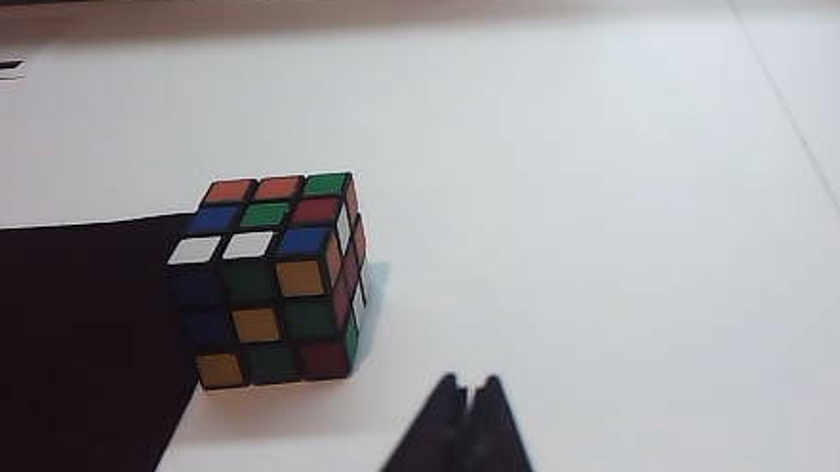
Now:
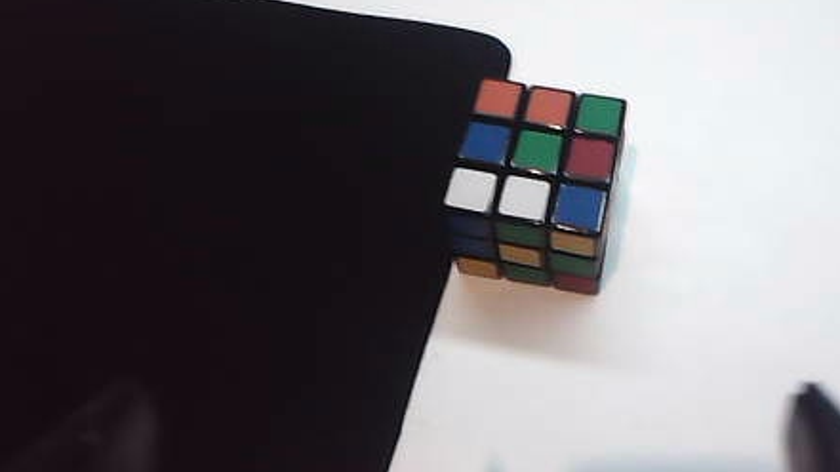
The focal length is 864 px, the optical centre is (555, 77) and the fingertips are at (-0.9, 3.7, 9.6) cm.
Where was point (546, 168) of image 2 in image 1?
[271, 223]
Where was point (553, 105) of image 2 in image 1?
[280, 186]
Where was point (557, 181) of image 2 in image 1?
[281, 229]
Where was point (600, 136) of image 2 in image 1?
[327, 195]
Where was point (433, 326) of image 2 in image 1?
[172, 437]
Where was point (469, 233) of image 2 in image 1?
[199, 303]
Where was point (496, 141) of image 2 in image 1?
[223, 216]
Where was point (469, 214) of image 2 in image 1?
[194, 269]
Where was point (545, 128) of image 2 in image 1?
[272, 200]
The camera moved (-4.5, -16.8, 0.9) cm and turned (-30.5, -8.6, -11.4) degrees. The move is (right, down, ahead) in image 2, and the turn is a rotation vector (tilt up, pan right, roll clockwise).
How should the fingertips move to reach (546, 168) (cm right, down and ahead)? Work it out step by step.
In image 1: (271, 223)
Lens distortion: small
Without the rotation = (271, 223) rotated by (30.5, 8.6, 11.4) degrees = (420, -297)
Shift in y = -297 - 168 = -465 px
Pixels from centre = -297 - 77 = -374 px
Depth = (focal length * move down - pixels from centre * move ahead) / shift = (864 * (-16.8) - (-374) * 0.9) / (-465) = (-14515.2 - (-336.6)) / (-465) = -14178.6 / (-465) = 30.5 cm
Right of the camera = (x - centre x) * depth / focal length = (546 - 555) * 30.5 / 864 = -0.3 cm
Down from the camera = (y - centre y) * depth / focal length = (168 - 77) * 30.5 / 864 = 3.2 cm
From the fingertips = (right, down, depth) - fingertips = (-0.3, 3.2, 30.5) - (-0.9, 3.7, 9.6) = (0.6, -0.5, 20.9) cm
Would closing now pinch that exact spot? no
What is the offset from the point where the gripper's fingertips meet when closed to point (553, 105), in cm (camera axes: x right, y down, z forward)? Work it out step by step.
In image 1: (280, 186)
Lens distortion: small
Without the rotation = (280, 186) rotated by (30.5, 8.6, 11.4) degrees = (432, -337)
Shift in y = -337 - 105 = -442 px
Pixels from centre = -337 - 77 = -414 px
Depth = (focal length * move down - pixels from centre * move ahead) / shift = (864 * (-16.8) - (-414) * 0.9) / (-442) = (-14515.2 - (-372.6)) / (-442) = -14142.6 / (-442) = 32.0 cm
Right of the camera = (x - centre x) * depth / focal length = (553 - 555) * 32.0 / 864 = -0.1 cm
Down from the camera = (y - centre y) * depth / focal length = (105 - 77) * 32.0 / 864 = 1.0 cm
From the fingertips = (right, down, depth) - fingertips = (-0.1, 1.0, 32.0) - (-0.9, 3.7, 9.6) = (0.8, -2.7, 22.4) cm
Would closing now pinch that exact spot? no
